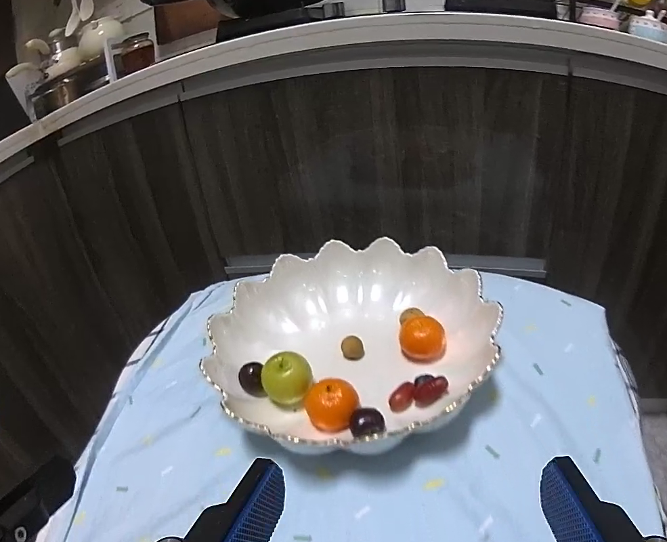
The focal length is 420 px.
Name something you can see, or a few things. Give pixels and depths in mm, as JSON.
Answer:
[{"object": "green apple", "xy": [286, 379], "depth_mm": 367}, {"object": "white scalloped bowl", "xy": [338, 298], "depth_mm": 494}]

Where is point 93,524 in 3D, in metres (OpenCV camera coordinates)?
(-0.243, 0.217, 0.295)

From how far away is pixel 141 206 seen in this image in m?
0.767

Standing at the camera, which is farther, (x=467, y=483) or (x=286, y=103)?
(x=286, y=103)

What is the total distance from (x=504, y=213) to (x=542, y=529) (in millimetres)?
480

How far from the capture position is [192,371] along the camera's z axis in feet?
1.485

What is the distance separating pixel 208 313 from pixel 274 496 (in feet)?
1.530

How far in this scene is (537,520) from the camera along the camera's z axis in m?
0.243

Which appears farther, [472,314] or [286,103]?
[286,103]

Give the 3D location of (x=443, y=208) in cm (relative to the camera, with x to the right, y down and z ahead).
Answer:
(16.7, -10.0, 63.1)

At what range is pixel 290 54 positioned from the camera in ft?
1.827

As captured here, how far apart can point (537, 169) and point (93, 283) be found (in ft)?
3.130

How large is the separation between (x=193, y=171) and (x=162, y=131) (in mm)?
97

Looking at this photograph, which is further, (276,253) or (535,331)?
(276,253)

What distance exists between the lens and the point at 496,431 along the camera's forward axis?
32.3cm

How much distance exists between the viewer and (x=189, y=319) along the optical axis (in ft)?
1.767

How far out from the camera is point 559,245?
60.4cm

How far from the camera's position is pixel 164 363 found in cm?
47.1
